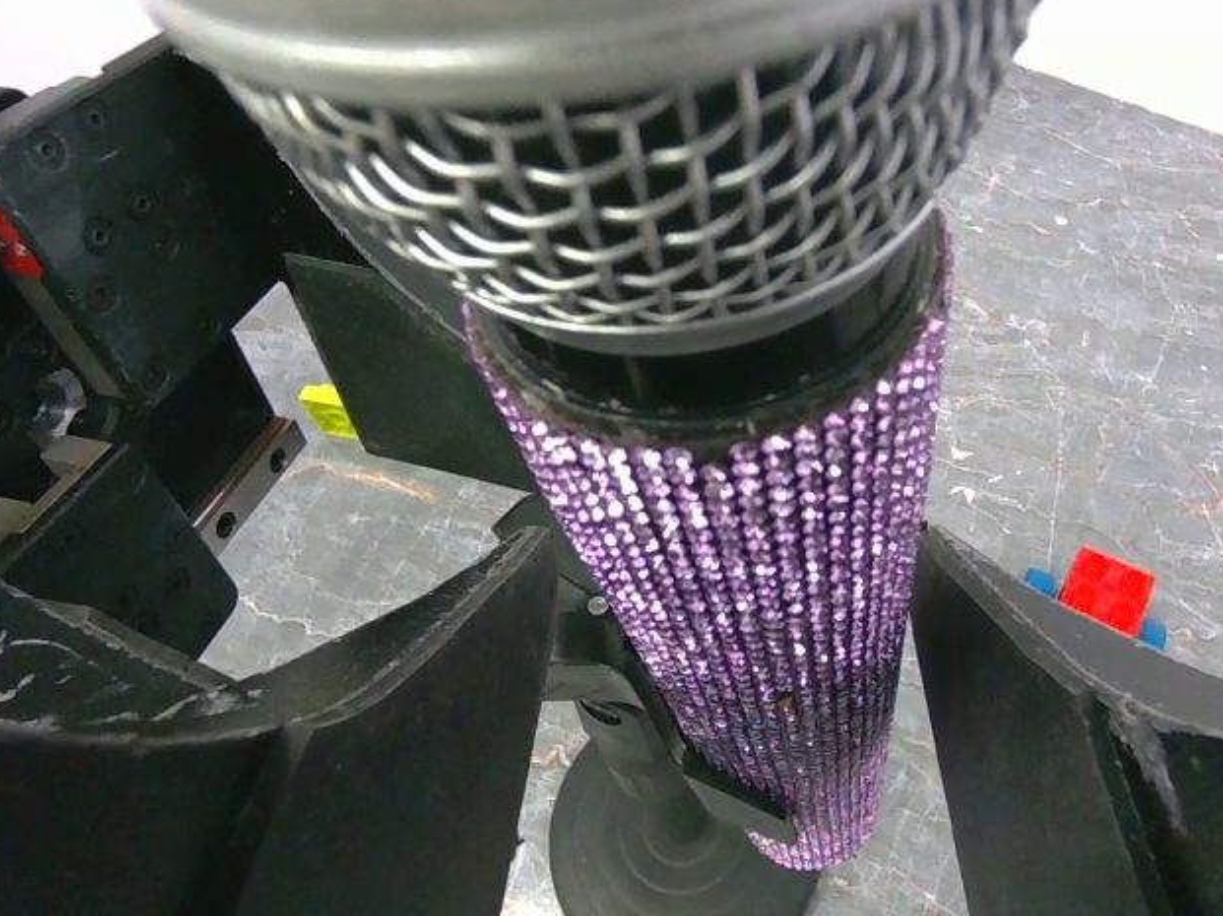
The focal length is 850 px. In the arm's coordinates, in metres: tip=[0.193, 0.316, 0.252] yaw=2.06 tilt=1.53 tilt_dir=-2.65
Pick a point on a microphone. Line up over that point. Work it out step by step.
Microphone: at (648, 148)
Going straight down, the gripper lands at: (763, 845)
Gap right in the image: about 0.002 m
Gap up in the image: about -0.039 m, after correcting for the viewing angle (in raw pixels, the point is above the landing spot)
Image right, in the arm's axes = (cos(yaw), sin(yaw)) = (cos(2.06), sin(2.06)) = (-0.470, 0.883)
Image up, in the arm's axes = (-sin(yaw), cos(yaw)) = (-0.883, -0.470)
Move = gap right * image right + gap up * image up = 0.002 * (-0.470, 0.883) + (-0.039) * (-0.883, -0.470) = (0.033, 0.020) m
Target = tip + move = (0.193, 0.316) + (0.033, 0.020) = (0.226, 0.336) m
Length of the move = sqrt(0.033^2 + 0.020^2) = 0.039 m
Lined up already (within 0.02 m)? 0.039 >= 0.02, so no
